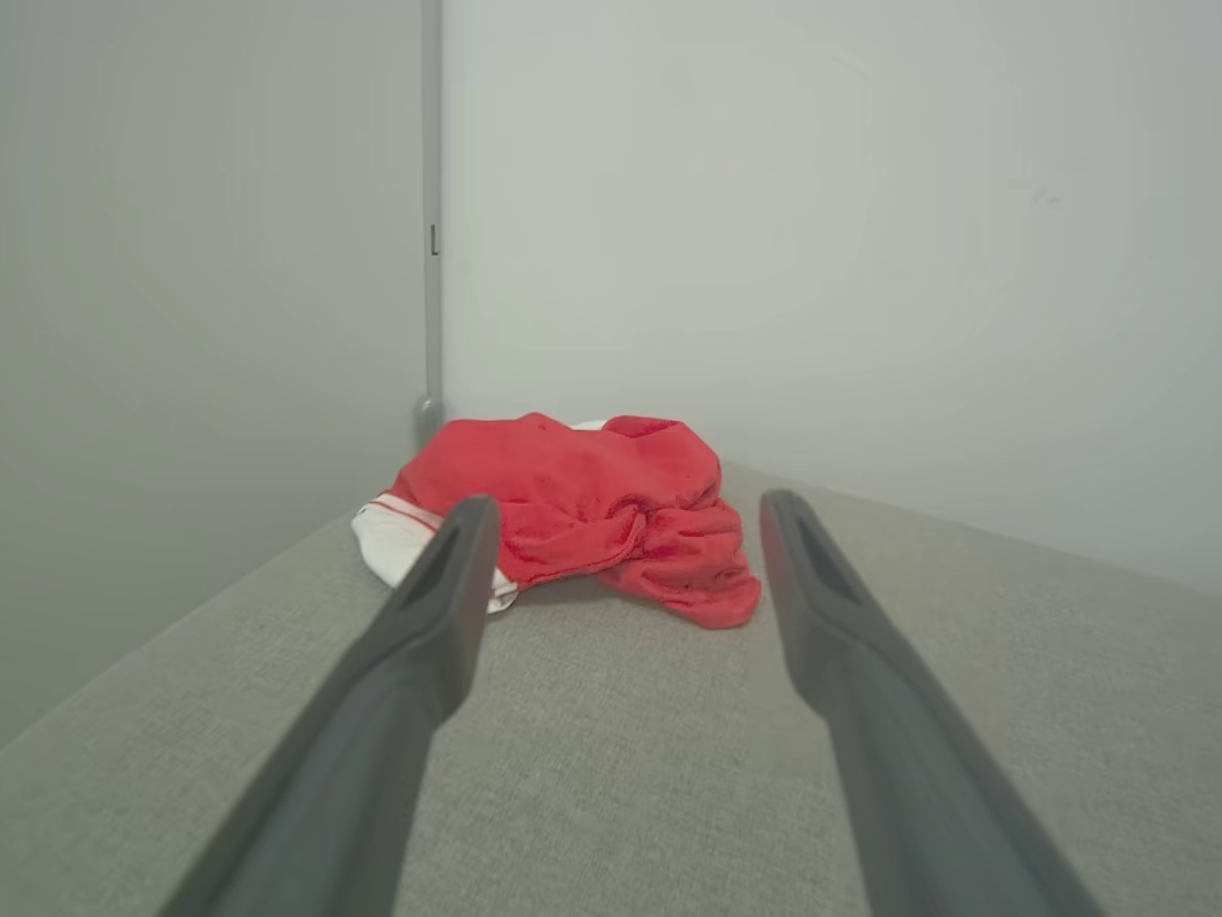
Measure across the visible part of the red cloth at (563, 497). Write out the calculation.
Real size ≈ 20.5 cm
Edge pixels: (406, 466), (741, 534)
Size in pixels = √((741 − 406)² + (534 − 466)²) = 342 px
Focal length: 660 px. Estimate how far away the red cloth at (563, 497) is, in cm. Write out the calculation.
Depth = focal length × real size / size in pixels = 660 × 20.5 / 342 = 39.6 cm
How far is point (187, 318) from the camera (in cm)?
53.2
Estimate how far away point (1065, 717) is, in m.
0.312
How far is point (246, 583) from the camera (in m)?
0.372
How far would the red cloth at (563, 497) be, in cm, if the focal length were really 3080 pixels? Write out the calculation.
Depth = focal length × real size / size in pixels = 3080 × 20.5 / 342 = 184.6 cm
